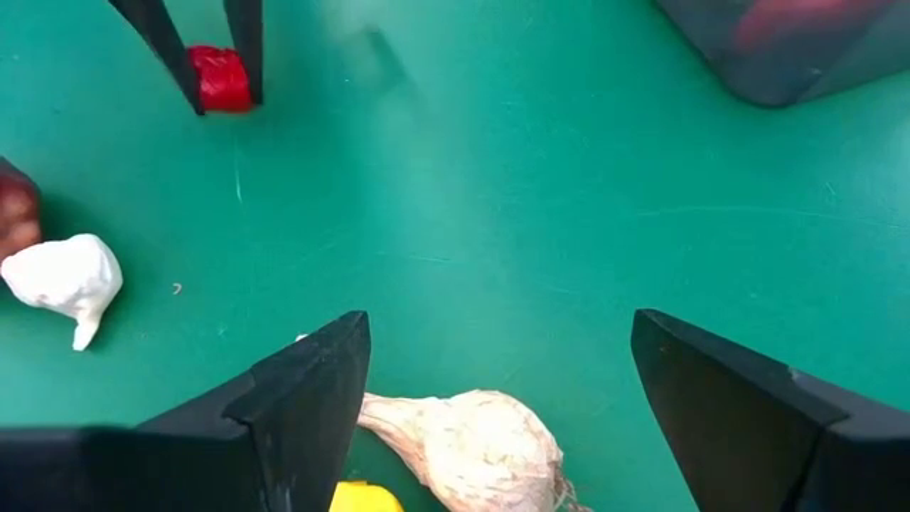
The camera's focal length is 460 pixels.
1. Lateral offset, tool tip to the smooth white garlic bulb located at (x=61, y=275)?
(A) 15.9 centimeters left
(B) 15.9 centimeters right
(A) 15.9 centimeters left
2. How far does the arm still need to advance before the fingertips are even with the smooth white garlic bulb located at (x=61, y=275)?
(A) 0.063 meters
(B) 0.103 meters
(A) 0.063 meters
